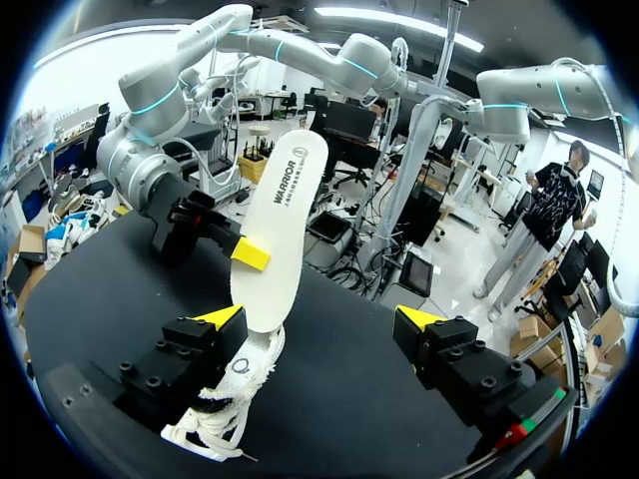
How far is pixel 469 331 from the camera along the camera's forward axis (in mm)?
58

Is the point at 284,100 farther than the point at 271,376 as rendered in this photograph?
Yes

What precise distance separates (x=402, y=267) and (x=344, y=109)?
3.804 ft

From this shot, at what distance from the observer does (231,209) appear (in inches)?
69.24

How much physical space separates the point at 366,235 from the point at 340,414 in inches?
46.92

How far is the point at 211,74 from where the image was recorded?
0.875 metres

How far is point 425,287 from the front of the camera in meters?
0.984

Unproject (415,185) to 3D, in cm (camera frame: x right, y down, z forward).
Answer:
(68.1, -35.6, 139.3)

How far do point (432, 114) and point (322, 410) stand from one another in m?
1.022

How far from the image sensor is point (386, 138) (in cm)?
96.8

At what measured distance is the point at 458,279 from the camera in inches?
67.06

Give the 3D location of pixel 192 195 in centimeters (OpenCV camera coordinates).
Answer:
(-15.2, -4.6, 21.2)

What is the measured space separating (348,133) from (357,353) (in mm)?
1502

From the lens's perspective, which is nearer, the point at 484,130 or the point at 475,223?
the point at 484,130

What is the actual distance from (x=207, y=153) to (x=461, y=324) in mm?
1509

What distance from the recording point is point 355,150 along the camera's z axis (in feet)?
5.165

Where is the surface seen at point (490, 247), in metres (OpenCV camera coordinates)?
(2.468, 0.201, 2.353)

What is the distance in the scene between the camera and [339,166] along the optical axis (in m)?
2.899

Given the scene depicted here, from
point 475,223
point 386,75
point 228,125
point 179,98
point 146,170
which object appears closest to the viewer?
point 146,170

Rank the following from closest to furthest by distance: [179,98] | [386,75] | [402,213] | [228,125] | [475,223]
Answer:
1. [179,98]
2. [386,75]
3. [402,213]
4. [228,125]
5. [475,223]

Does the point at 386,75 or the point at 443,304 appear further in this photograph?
the point at 443,304

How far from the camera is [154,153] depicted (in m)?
0.225

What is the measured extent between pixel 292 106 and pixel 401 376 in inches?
261.40
